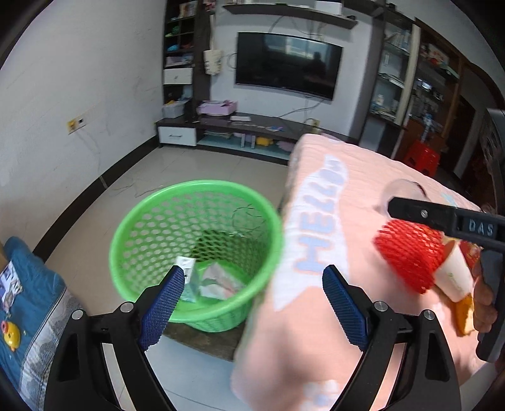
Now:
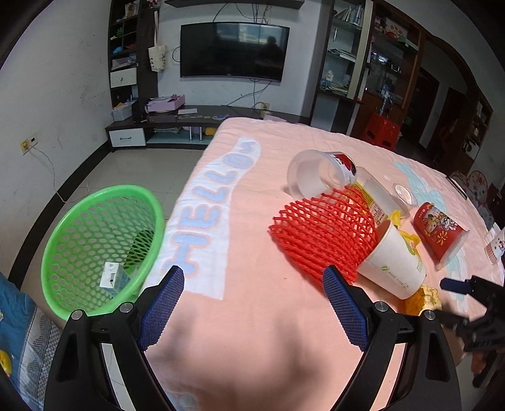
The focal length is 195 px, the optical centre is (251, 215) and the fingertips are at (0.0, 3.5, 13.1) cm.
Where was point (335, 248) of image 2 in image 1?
[422, 258]
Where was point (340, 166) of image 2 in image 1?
[421, 195]
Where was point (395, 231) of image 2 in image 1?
[458, 248]
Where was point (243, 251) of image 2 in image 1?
[358, 256]
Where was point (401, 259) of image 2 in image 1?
[460, 269]
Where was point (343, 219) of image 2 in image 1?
[425, 237]
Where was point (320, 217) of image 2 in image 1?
[412, 234]
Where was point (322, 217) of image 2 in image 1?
[413, 235]
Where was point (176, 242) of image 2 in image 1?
[302, 243]
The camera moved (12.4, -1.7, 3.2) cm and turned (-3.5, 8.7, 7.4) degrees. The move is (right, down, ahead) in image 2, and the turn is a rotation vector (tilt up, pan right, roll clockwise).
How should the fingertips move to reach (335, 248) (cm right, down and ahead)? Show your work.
Same point in image 1: (422, 258)
Lens distortion: too large to triangulate
Depth: about 19.3 cm
Right of the camera: about 8.9 cm
Down from the camera: about 3.6 cm
Offset = (right, down, depth) - fingertips = (8.9, 3.6, 19.3) - (0.0, 3.5, 13.1) = (8.9, 0.1, 6.2) cm
Between the fingers? no
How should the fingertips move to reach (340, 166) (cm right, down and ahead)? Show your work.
Same point in image 1: (421, 195)
Lens distortion: too large to triangulate
Depth: about 23.9 cm
Right of the camera: about 12.0 cm
Down from the camera: about -6.7 cm
Offset = (right, down, depth) - fingertips = (12.0, -6.7, 23.9) - (0.0, 3.5, 13.1) = (12.0, -10.2, 10.8) cm
Between the fingers? no
